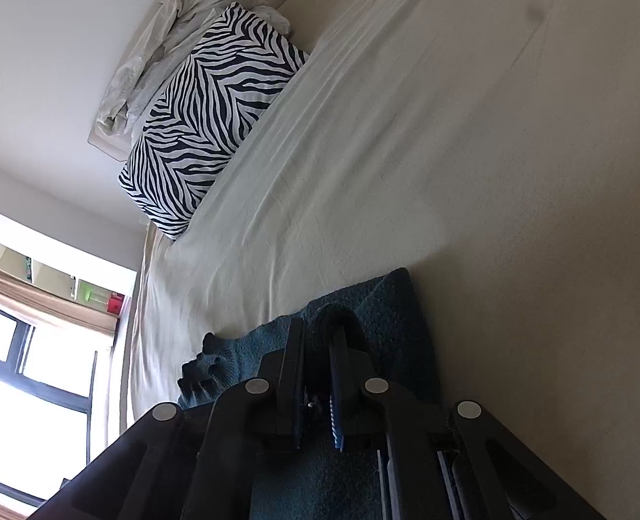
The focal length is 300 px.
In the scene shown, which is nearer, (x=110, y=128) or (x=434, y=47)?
(x=434, y=47)

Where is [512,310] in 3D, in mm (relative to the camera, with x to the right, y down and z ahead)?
(89, 24, 117)

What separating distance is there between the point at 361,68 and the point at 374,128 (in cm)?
10.9

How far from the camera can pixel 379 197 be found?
0.21m

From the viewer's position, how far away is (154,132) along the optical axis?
0.63m

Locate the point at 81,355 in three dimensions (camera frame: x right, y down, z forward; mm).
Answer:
(-2162, 896, 2009)

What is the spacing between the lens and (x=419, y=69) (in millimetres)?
214

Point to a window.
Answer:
(6,398)

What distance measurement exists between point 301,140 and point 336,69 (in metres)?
0.11

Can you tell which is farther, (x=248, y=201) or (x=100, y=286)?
(x=100, y=286)

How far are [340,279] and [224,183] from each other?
434mm

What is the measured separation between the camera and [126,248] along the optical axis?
197.7 centimetres

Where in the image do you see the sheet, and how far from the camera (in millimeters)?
(469, 155), 160 millimeters

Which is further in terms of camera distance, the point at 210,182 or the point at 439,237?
the point at 210,182

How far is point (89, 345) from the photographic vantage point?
2052mm

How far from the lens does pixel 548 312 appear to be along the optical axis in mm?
103

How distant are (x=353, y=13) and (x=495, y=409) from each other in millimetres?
550

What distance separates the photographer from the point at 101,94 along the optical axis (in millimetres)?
1317

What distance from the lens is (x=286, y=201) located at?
0.33 metres
